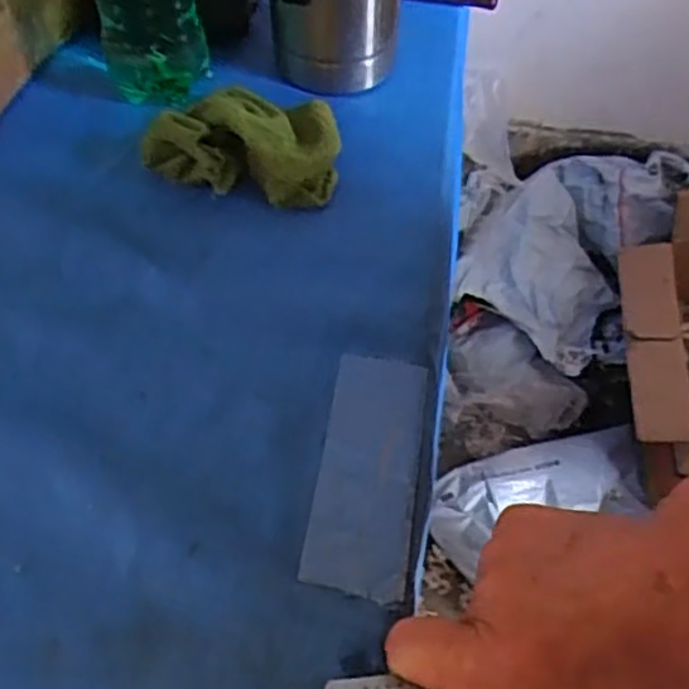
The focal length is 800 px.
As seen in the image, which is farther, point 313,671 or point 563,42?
point 563,42

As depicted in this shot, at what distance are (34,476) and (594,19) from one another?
2.614 feet

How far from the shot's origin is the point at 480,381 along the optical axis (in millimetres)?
1008

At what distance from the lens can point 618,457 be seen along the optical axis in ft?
3.335

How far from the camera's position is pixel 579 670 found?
0.256 meters

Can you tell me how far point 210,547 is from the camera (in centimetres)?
31.5

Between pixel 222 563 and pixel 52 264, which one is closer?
pixel 222 563

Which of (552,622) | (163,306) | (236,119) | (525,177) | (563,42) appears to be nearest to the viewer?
(552,622)

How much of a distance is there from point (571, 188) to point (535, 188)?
2.03 inches

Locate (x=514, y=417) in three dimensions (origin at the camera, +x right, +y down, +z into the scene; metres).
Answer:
(0.218, 0.093, 1.028)

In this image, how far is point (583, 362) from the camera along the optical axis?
3.333 feet

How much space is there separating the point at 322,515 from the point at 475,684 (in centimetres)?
9.5

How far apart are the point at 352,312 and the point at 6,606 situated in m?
0.201

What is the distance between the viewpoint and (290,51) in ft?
1.575

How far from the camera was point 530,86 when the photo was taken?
961 millimetres

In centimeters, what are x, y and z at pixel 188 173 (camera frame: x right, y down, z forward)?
(-8.5, -9.3, 43.6)

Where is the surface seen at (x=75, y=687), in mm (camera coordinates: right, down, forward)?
(-97, 123, 286)

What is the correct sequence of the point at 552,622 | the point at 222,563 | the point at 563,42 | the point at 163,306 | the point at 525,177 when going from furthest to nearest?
the point at 525,177, the point at 563,42, the point at 163,306, the point at 222,563, the point at 552,622

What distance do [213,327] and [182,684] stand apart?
166mm

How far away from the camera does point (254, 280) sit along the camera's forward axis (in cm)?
40.6

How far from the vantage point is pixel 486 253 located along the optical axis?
102.0cm

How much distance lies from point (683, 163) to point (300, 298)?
766 millimetres
